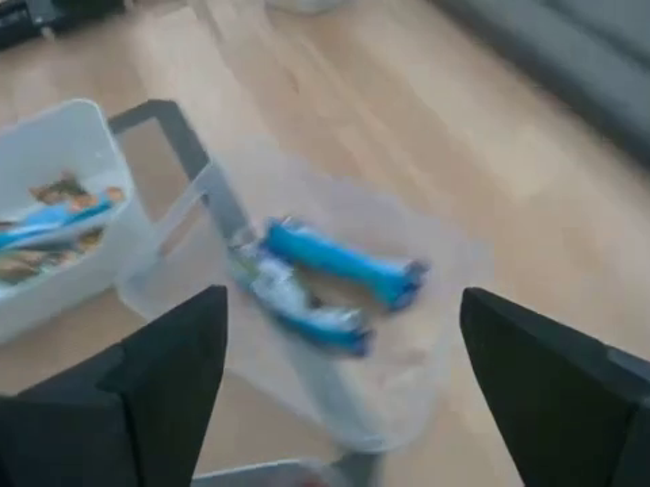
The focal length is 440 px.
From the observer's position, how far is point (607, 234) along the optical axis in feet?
1.16

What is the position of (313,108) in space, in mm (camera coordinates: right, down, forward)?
(-12, -135, 444)

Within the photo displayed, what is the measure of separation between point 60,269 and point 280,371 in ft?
0.57

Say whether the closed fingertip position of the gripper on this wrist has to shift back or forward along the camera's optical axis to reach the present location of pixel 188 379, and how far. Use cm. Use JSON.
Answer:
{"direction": "back", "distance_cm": 2.6}

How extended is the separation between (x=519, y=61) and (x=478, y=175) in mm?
146

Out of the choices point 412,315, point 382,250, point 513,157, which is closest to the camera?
point 412,315

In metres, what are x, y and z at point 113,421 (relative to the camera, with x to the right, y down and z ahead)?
(-0.029, 0.024, 0.058)

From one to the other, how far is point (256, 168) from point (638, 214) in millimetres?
319

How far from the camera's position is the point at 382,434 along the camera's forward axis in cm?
29.1

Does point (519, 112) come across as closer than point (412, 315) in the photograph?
No

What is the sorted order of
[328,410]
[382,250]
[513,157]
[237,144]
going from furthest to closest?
1. [237,144]
2. [513,157]
3. [382,250]
4. [328,410]

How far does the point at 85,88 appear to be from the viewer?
485 mm

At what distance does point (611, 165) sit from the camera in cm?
38.6

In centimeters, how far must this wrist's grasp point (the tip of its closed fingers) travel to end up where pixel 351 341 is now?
19.8

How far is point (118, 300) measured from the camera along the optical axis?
35.0cm

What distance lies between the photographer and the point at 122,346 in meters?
0.07

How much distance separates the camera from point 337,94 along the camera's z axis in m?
0.45

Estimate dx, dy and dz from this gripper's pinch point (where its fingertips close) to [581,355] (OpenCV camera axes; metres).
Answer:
(0.038, 0.000, -0.035)

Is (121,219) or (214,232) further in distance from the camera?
(214,232)

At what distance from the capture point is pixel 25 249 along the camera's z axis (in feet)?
1.12

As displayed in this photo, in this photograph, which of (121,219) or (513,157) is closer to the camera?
(121,219)

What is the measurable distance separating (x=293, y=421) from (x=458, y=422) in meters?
0.11

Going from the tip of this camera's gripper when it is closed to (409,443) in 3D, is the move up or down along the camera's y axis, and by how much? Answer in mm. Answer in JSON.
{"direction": "down", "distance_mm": 110}

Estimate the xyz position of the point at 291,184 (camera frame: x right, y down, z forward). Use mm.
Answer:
(-30, -53, 398)

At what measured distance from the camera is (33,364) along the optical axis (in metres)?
0.33

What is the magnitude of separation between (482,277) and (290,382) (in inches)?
6.45

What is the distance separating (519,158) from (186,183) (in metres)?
0.30
